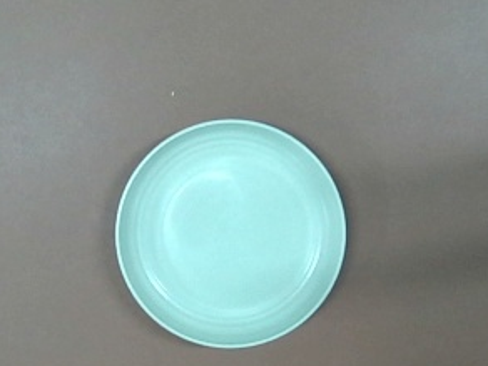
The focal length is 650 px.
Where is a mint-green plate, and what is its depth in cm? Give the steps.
Location: (233, 219)
Edges: (116, 233), (345, 233)
Apparent span = 345 − 116 = 229 px
Actual span ≈ 18.6 cm
Distance from the camera = focal length × actual span ÷ apparent span = 650 × 18.6 ÷ 229 = 52.8 cm
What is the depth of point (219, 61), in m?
0.519
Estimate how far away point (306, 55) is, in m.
0.517
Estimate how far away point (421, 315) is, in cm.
55.0
